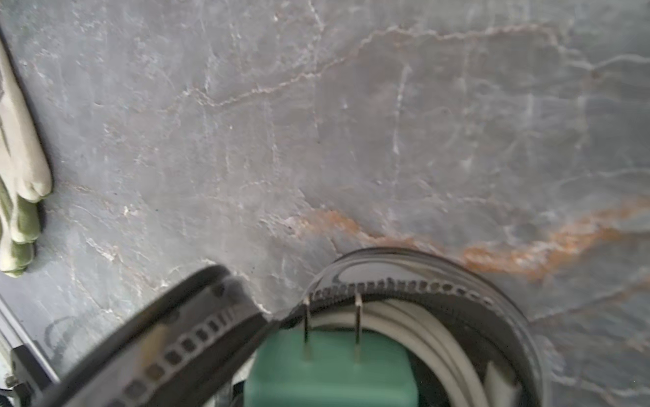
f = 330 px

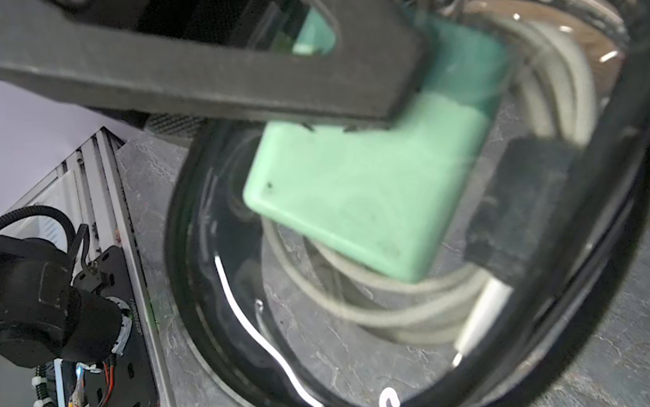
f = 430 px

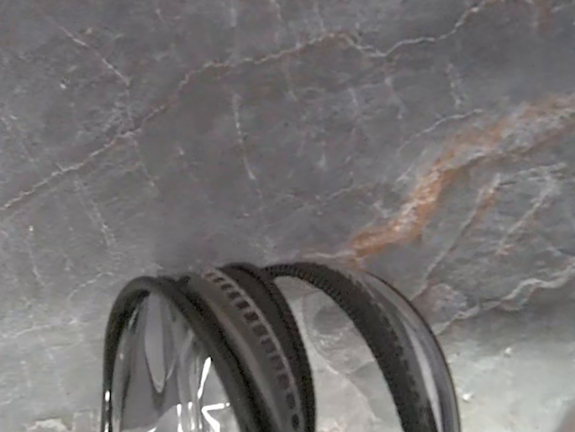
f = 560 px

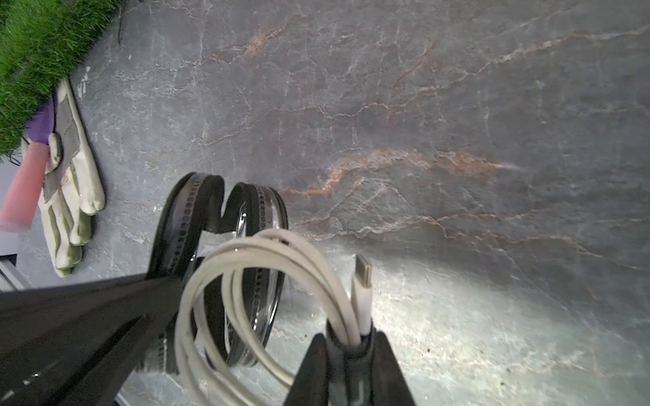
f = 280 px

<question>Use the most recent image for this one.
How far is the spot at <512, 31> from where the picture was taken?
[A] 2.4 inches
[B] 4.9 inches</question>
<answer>[B]</answer>
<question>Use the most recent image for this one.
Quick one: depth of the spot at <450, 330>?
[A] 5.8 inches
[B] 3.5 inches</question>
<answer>[A]</answer>
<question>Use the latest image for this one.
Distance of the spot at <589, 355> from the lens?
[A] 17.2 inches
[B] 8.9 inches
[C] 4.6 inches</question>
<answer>[C]</answer>
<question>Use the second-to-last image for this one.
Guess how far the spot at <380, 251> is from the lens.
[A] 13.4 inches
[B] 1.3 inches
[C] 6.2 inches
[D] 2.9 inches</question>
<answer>[C]</answer>
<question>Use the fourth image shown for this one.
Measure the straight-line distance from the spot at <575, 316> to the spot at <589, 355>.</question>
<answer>0.6 inches</answer>
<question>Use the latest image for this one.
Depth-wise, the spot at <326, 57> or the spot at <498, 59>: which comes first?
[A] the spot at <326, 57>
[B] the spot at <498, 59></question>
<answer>[B]</answer>
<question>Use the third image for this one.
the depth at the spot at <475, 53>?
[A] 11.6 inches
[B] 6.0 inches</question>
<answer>[B]</answer>
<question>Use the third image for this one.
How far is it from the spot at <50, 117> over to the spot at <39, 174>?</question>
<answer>0.6 inches</answer>
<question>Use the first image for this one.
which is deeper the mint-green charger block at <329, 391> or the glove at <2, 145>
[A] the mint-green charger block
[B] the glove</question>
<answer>[B]</answer>
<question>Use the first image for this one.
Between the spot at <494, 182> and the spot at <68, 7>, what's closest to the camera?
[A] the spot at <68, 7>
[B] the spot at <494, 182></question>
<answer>[B]</answer>
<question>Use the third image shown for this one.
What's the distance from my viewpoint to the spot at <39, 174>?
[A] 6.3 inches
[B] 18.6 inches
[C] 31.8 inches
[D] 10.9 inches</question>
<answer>[A]</answer>
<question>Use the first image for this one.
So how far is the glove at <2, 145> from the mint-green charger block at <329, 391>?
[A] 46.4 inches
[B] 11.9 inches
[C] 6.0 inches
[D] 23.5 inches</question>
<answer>[B]</answer>
